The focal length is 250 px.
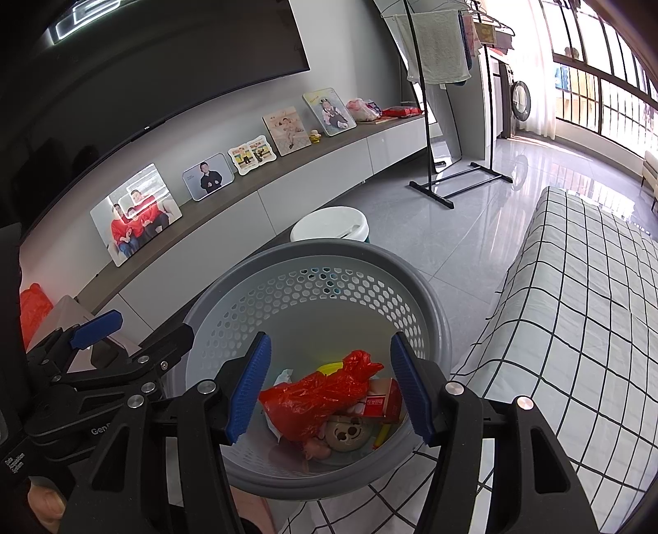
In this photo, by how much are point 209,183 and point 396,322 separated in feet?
2.674

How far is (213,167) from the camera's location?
2.538 ft

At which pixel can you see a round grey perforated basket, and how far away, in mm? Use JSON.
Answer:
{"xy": [317, 255], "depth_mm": 298}

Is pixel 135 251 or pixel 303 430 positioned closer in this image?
pixel 303 430

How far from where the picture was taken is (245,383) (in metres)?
0.085

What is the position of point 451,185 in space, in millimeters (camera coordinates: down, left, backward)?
(-540, -689, -1241)

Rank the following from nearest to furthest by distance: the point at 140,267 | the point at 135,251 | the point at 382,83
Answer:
1. the point at 140,267
2. the point at 135,251
3. the point at 382,83

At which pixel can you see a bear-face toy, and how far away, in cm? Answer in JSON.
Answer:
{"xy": [350, 431], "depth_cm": 32.2}

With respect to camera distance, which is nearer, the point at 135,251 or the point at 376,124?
the point at 135,251

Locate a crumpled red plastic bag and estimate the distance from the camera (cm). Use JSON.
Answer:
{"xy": [321, 390], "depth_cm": 28.1}

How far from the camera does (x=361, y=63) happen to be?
3.365 feet

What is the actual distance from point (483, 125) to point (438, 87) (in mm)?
397

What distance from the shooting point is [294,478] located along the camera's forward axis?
125 millimetres

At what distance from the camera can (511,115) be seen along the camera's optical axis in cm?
163.2

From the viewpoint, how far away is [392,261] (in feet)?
0.794

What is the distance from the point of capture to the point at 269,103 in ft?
2.848

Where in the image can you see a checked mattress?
(576, 329)

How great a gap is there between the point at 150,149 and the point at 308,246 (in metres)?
0.837

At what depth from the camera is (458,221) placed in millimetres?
1003

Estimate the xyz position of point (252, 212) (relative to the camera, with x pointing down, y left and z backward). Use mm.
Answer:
(-214, 244, -752)

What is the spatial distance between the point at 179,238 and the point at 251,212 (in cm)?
24.0
